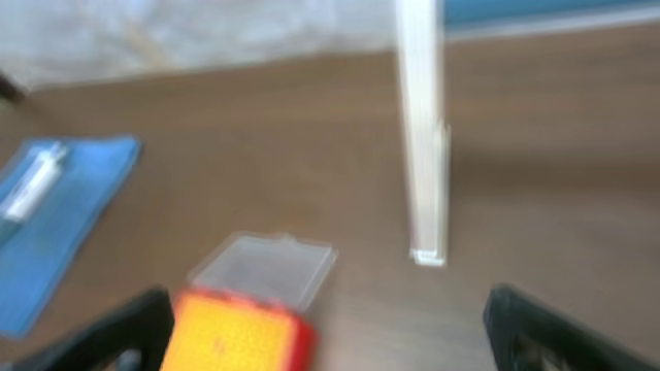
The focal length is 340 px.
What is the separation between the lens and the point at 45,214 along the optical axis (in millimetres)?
544

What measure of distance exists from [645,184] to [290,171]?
37.3 centimetres

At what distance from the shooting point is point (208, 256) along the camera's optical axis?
0.410 metres

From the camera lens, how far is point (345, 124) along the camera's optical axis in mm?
469

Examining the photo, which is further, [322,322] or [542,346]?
[322,322]

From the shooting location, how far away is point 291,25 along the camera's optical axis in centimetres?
51.8

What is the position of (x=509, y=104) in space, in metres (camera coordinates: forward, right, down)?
(0.408, 0.221, -0.101)

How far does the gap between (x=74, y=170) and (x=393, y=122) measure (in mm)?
556

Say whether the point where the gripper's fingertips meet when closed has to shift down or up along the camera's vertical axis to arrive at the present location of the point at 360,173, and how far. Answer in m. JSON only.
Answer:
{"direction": "up", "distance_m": 0.048}

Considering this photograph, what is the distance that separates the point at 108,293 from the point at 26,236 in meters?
0.231

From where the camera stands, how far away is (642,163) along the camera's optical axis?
325mm

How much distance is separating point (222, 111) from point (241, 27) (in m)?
0.139

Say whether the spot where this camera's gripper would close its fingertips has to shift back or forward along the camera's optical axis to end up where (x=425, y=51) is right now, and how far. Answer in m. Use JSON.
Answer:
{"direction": "forward", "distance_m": 0.085}

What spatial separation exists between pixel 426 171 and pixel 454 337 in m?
0.154

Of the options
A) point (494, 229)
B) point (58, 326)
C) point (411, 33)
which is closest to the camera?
point (411, 33)

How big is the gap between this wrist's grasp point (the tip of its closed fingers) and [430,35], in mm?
147

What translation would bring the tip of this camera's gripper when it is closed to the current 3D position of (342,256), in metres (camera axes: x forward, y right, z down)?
(0.260, 0.016, 0.042)

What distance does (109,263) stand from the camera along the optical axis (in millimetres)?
450

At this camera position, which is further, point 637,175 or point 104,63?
point 104,63

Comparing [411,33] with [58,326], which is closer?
[411,33]

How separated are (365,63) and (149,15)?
37.6cm

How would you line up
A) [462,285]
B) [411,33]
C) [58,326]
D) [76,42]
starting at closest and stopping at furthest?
1. [411,33]
2. [462,285]
3. [58,326]
4. [76,42]

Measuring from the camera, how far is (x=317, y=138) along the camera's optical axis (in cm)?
47.0

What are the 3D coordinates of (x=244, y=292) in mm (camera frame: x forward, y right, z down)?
(367, -90, 113)

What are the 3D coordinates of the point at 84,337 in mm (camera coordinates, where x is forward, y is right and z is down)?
(69, -50, 31)

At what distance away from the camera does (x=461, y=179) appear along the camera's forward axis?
37.1 centimetres

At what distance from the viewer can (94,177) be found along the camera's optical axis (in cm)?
56.3
